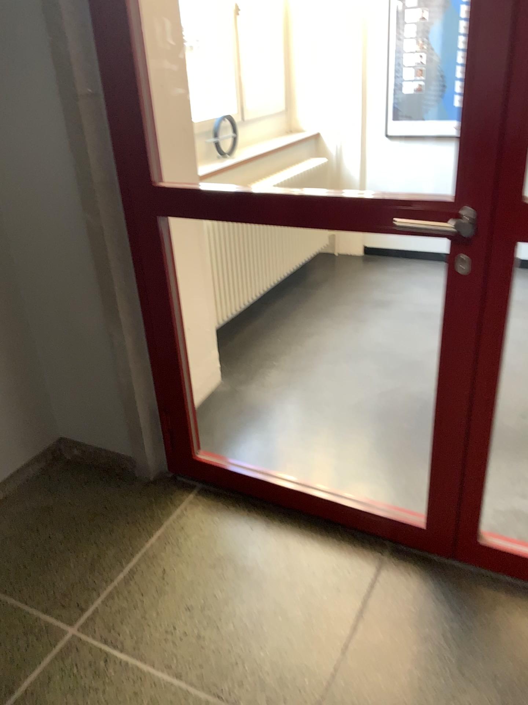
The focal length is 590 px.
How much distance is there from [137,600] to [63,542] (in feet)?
1.29

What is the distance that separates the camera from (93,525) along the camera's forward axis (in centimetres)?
206

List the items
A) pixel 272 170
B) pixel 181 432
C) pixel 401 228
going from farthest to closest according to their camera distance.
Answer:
pixel 272 170, pixel 181 432, pixel 401 228

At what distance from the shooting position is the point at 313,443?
240cm

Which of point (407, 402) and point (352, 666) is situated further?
point (407, 402)

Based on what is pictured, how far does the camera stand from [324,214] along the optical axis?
59.4 inches

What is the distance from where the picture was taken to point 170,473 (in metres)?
2.25

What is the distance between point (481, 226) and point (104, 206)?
1082 mm

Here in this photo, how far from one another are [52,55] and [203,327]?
1.31m

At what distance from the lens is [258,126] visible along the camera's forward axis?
3.91 meters

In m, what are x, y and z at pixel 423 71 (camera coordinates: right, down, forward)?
(0.99, -1.75, 3.69)

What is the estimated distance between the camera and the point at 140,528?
2.03m

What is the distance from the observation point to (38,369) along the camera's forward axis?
2285mm

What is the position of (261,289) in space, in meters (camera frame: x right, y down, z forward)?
(-0.02, -0.36, 3.46)

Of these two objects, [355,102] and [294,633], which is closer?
[294,633]

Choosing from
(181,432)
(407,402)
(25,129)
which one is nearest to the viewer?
(25,129)

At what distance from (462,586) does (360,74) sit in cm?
332

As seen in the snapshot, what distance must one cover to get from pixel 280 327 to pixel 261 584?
184 cm

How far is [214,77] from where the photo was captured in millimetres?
3289

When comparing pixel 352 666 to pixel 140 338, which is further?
pixel 140 338

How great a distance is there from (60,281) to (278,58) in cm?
270

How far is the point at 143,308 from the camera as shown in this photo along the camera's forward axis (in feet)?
6.42

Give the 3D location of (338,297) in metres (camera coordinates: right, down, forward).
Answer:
(0.47, -0.34, 3.75)
